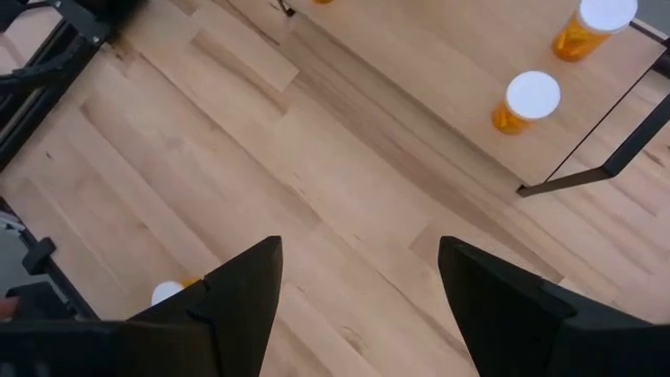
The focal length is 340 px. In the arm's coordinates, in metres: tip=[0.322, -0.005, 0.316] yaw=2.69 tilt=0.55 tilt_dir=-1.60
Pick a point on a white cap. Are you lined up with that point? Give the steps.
White cap: pixel (534, 89)
Where the gripper would land: (405, 239)
Gap right in the image ≈ 0.123 m
Gap up in the image ≈ 0.135 m
Image right, in the arm's axes = (cos(yaw), sin(yaw)) = (cos(2.69), sin(2.69)) = (-0.900, 0.436)
Image up, in the arm's axes = (-sin(yaw), cos(yaw)) = (-0.436, -0.900)
Move = gap right × image right + gap up × image up = 0.123 × (-0.900, 0.436) + 0.135 × (-0.436, -0.900) = (-0.170, -0.068) m
Goal = tip + move = (0.322, -0.005) + (-0.170, -0.068) = (0.152, -0.073) m
Length of the move = √((-0.170)² + (-0.068)²) = 0.183 m
Lined up (within 0.02 m)? 0.183 ≥ 0.02, so no
